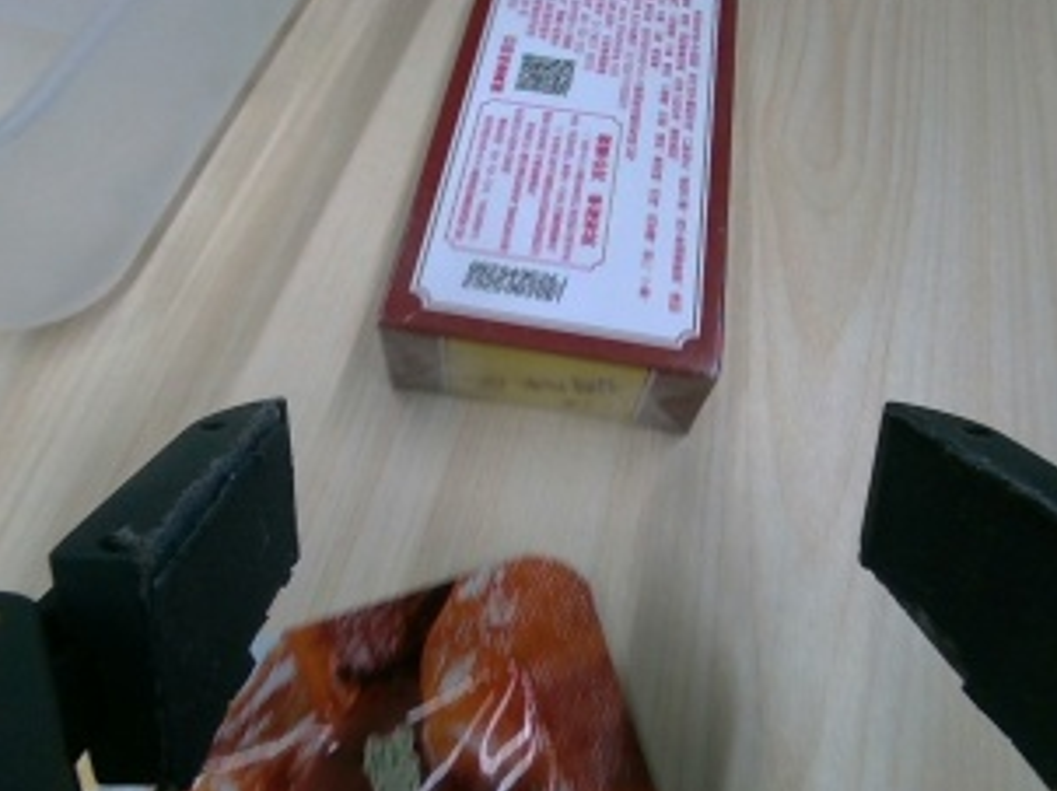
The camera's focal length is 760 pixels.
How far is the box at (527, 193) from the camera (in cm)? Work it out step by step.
True size ≈ 5.7 cm
Edge pixels: (417, 187), (725, 204)
Size in pixels = sqrt((725 - 417)^2 + (204 - 187)^2) = 308 px
Distance = focal length * true size / size in pixels = 760 * 5.7 / 308 = 14.1 cm
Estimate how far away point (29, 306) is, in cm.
14.3
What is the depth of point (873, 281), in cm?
16.6
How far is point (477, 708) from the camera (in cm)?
11.6
